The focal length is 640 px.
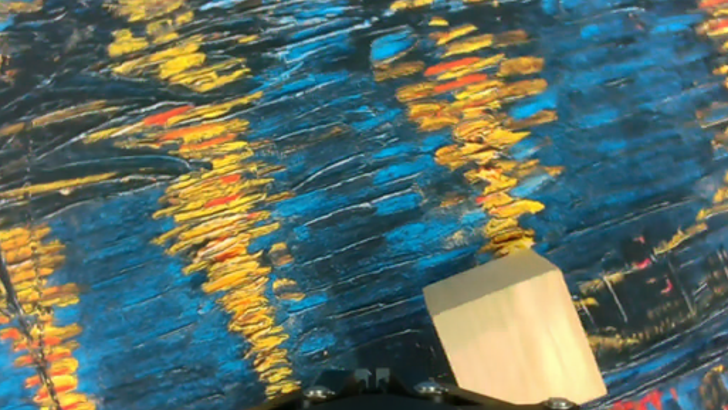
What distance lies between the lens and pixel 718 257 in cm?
32.9

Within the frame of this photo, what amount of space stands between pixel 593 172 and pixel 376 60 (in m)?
0.124

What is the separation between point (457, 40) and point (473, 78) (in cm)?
2.1

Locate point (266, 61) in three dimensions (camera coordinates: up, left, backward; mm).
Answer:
(72, 49, -327)

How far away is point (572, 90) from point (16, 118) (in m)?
0.283

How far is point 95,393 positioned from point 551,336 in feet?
0.782

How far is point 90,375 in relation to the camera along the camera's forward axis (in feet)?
1.127

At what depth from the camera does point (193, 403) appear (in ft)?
1.127

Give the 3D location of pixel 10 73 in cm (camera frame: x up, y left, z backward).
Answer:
(6.7, 17.9, -33.1)

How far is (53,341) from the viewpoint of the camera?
0.342 metres

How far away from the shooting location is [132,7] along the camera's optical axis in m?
0.327

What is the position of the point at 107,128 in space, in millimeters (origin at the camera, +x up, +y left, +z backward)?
(39, 131, -332)

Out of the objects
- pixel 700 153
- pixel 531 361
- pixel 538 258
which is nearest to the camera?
pixel 531 361

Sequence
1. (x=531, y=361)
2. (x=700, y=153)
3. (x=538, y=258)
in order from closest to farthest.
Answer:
(x=531, y=361) < (x=538, y=258) < (x=700, y=153)

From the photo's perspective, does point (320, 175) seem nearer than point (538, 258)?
No

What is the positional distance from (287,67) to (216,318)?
13.6cm

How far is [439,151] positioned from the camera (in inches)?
12.92

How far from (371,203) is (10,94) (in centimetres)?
19.1

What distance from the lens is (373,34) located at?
32.4 centimetres

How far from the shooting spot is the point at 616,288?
13.05 inches

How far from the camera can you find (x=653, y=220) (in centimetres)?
32.8

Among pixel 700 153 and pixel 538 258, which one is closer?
pixel 538 258

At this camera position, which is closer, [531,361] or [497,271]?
[531,361]
